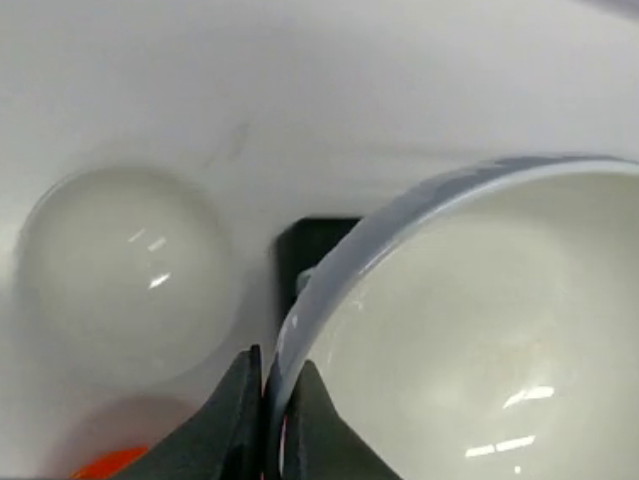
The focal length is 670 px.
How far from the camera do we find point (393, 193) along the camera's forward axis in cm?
48.4

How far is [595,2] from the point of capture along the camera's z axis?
0.576 meters

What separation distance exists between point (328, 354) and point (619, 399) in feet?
0.256

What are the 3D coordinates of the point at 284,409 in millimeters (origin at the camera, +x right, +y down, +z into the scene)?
(-6, 29, 111)

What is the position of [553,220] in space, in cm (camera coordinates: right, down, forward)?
(5.4, -0.4, 15.7)

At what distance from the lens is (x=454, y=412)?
7.14 inches

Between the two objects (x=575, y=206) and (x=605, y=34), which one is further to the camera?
(x=605, y=34)

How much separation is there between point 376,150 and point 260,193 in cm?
9.4

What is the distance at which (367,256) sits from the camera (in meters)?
0.124

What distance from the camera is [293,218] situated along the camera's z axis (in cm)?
45.2

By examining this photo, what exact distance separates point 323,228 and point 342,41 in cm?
14.4

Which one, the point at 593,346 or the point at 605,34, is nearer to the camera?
the point at 593,346

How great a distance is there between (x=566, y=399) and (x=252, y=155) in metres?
0.302

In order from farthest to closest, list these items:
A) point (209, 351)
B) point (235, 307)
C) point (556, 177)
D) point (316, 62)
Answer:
1. point (316, 62)
2. point (235, 307)
3. point (209, 351)
4. point (556, 177)

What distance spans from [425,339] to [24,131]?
11.89 inches

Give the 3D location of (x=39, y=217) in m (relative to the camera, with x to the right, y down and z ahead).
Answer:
(-0.163, -0.013, 0.386)

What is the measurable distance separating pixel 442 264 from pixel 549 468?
0.065 m

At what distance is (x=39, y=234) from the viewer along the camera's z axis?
0.386 metres

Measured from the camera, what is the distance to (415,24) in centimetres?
50.1

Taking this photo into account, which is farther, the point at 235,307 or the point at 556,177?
the point at 235,307

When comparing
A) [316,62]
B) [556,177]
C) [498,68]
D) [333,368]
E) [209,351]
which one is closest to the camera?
[556,177]

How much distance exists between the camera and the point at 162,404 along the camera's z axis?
0.408 meters

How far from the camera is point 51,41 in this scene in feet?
1.302
